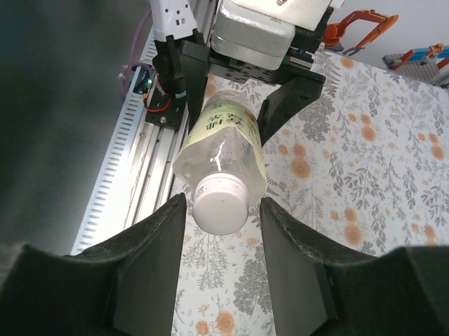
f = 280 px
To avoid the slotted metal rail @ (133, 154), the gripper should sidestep right.
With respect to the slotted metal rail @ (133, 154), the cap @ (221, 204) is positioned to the right in the frame.
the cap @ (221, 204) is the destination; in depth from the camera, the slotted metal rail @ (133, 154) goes closer
